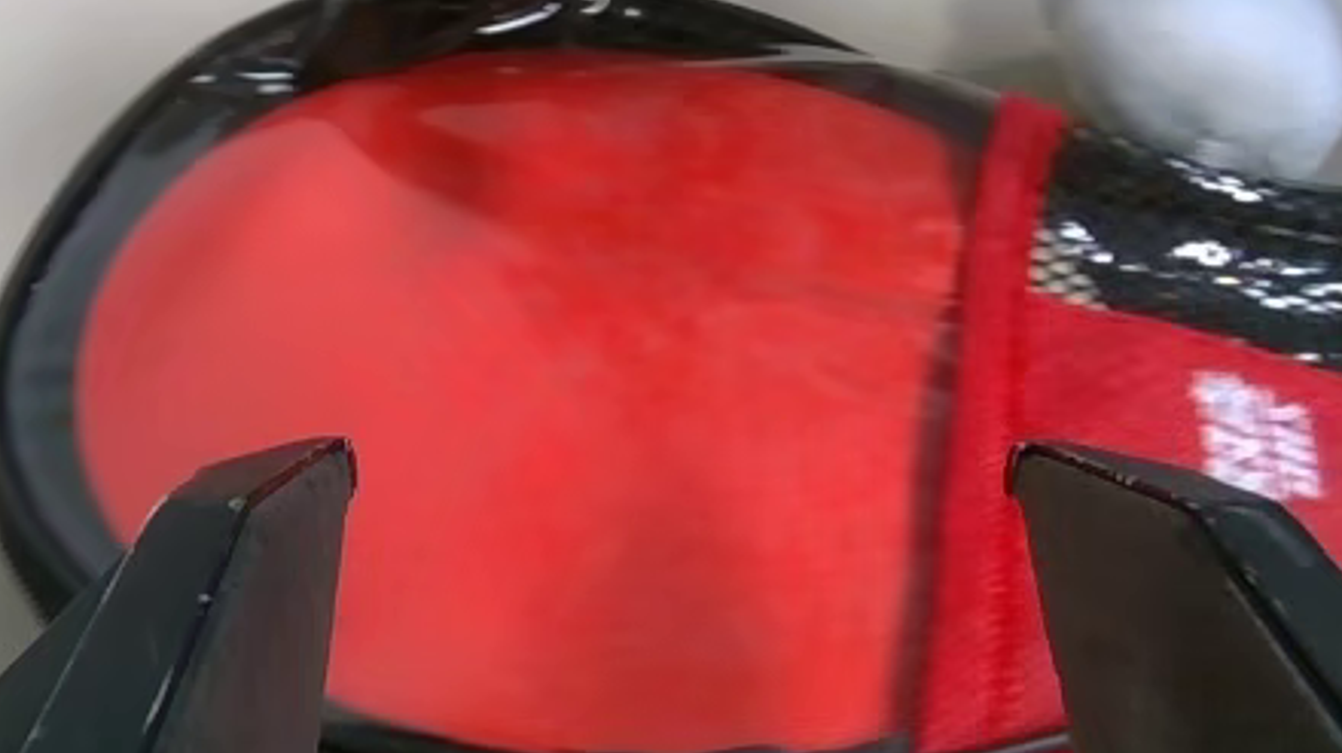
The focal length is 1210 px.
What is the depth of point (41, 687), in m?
0.065
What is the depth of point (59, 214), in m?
0.200
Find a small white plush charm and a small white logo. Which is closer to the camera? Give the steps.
Small white plush charm: at (1191, 13), depth ≈ 23.0 cm
Small white logo: at (1261, 446), depth ≈ 18.6 cm
Comparison: 18.6 < 23.0
Answer: small white logo
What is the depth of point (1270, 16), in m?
0.229
